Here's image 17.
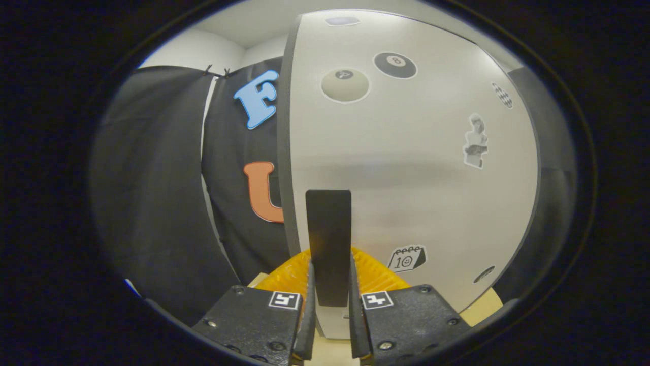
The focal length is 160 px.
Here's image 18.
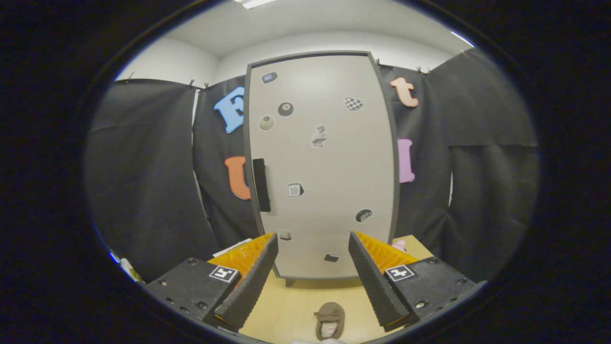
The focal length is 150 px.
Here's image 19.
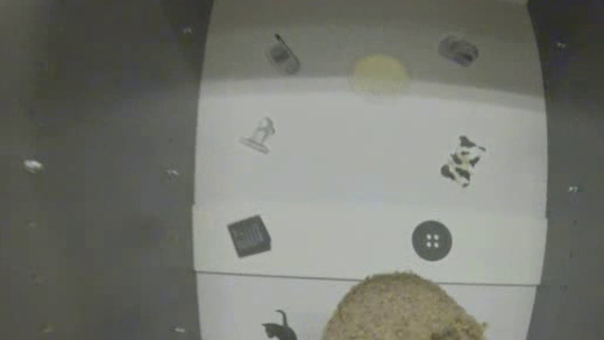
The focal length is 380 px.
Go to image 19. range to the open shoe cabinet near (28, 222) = 161 millimetres
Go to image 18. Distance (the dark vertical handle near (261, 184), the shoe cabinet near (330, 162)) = 191 millimetres
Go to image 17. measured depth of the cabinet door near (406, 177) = 152 millimetres
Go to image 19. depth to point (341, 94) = 347 millimetres
